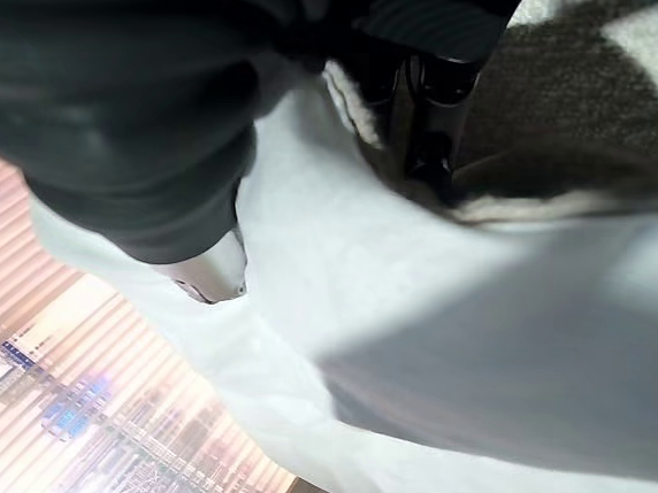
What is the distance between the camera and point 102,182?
0.204ft

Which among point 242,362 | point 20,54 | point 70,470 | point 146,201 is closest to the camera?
point 20,54

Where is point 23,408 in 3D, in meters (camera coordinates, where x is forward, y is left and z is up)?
(0.695, 0.622, -0.330)

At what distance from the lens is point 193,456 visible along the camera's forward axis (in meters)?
0.83

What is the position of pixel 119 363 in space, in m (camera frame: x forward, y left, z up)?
(0.816, 0.490, -0.274)

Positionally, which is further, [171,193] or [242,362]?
[242,362]

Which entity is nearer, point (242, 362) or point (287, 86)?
point (287, 86)

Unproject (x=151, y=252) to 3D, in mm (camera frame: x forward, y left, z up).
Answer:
(81, 40, -1)

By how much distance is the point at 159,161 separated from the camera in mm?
63

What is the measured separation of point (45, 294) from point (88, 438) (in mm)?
327

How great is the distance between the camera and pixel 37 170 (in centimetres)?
6.0

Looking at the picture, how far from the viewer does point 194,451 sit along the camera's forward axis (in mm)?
835

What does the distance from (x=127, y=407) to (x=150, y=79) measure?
0.94 meters

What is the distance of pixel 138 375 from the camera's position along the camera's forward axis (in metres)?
0.83

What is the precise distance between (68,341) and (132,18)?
0.95 m

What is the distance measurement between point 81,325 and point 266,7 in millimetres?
953

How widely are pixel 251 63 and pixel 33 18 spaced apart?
35 mm

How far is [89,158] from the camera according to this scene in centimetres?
5.7

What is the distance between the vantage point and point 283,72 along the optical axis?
0.08 meters

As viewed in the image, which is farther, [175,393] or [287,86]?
[175,393]

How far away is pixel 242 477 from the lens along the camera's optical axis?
871 millimetres

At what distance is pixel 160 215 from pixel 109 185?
0.01m

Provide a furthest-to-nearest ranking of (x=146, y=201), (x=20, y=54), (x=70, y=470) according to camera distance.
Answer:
(x=70, y=470) > (x=146, y=201) > (x=20, y=54)
